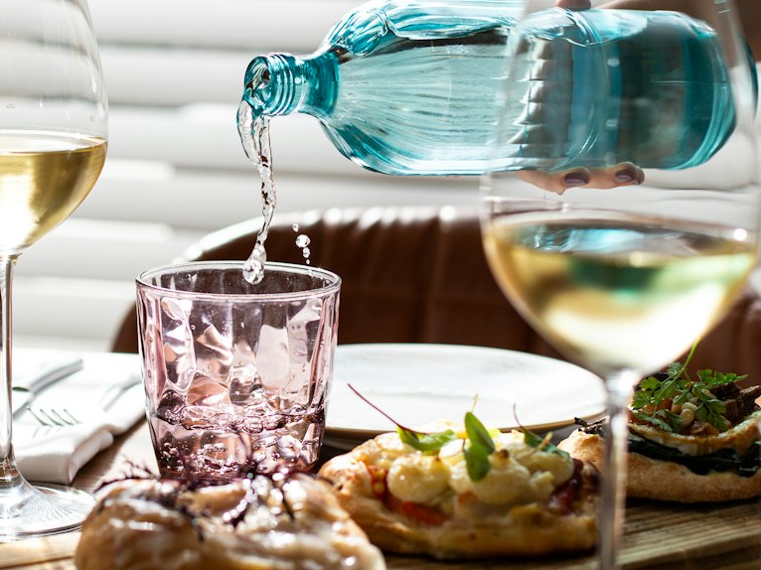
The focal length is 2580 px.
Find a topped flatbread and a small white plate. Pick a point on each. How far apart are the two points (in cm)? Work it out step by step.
Topped flatbread: at (466, 493), depth ≈ 91.6 cm
Small white plate: at (454, 388), depth ≈ 111.7 cm
Offset across the image ≈ 2.3 cm
Depth offset = 111.7 - 91.6 = 20.1 cm
Straight-line distance = √(offset across the image² + depth offset²) = √(2.3² + 20.1²) = 20.2 cm
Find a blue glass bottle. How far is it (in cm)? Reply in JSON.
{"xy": [462, 70], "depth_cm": 120.0}
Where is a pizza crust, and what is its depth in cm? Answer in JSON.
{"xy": [227, 546], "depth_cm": 85.7}
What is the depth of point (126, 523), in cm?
86.5
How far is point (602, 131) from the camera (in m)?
0.797
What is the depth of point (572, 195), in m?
0.814
